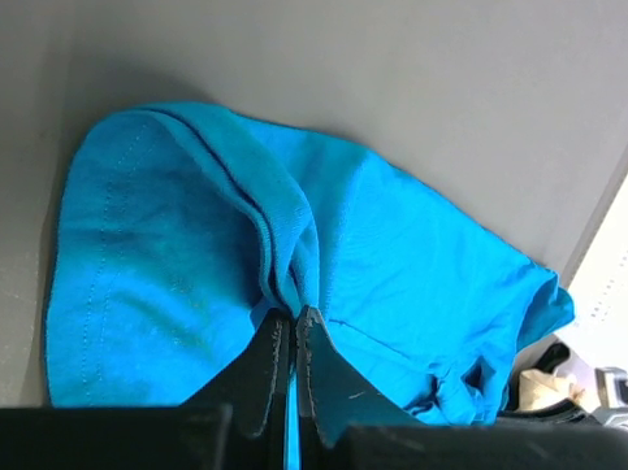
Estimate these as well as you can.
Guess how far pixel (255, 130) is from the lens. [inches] Roughly 7.4 inches.
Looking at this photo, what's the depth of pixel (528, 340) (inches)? Somewhere near 22.4 inches.
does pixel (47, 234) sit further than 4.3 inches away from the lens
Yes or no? yes
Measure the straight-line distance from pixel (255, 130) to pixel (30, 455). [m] About 0.165 meters.
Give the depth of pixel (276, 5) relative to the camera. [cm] I'd estimate 17.5 centimeters.
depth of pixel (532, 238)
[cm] 49.8 centimeters.
